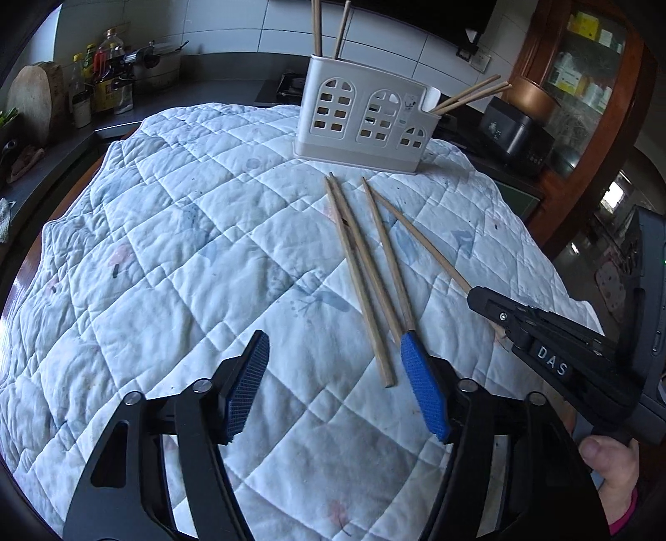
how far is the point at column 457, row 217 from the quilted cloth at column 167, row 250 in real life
Around 0.345 m.

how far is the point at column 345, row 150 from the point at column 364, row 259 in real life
Around 0.182 m.

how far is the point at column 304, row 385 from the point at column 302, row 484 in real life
Around 0.062 m.

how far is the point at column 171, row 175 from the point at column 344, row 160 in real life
Around 0.229 m.

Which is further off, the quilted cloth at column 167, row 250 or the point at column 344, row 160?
The farther one is the point at column 344, row 160.

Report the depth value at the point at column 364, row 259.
About 0.221 m from the camera.

